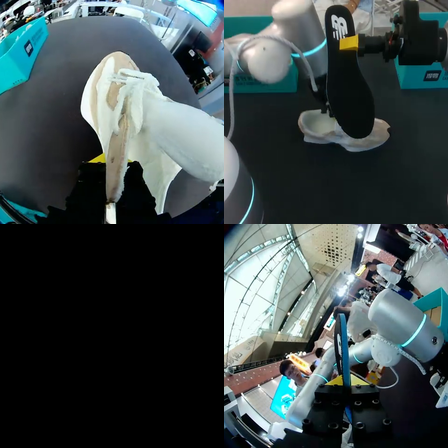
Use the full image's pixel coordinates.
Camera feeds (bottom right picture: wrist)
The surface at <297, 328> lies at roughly 6517 millimeters from the camera.
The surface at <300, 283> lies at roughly 5097 millimeters from the camera.
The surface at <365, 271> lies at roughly 5290 millimeters from the camera.
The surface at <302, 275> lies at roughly 4848 millimeters from the camera.
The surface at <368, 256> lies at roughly 4871 millimeters from the camera.
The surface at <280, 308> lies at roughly 4642 millimeters from the camera.
